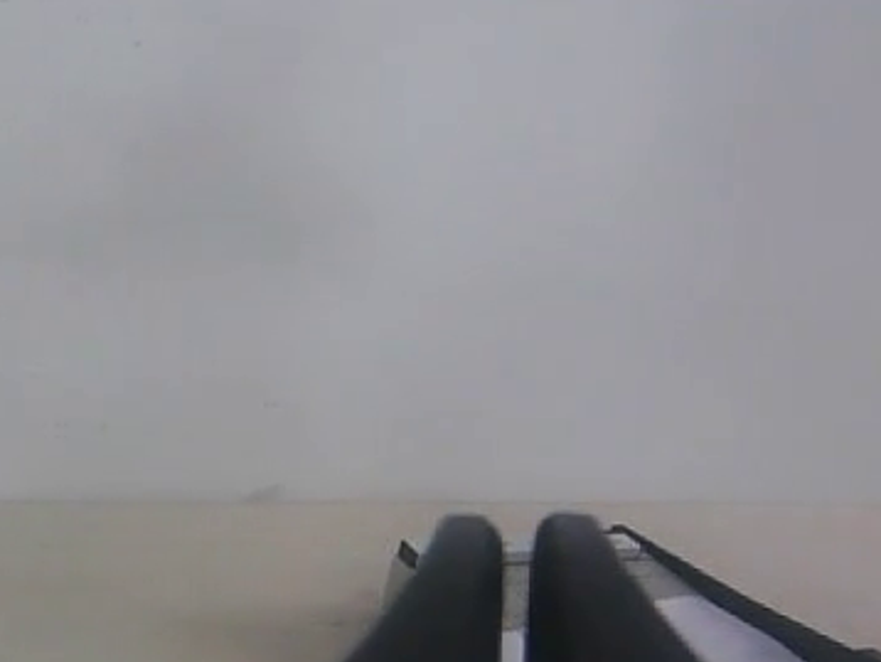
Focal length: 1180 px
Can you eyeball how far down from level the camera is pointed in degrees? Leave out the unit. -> 14
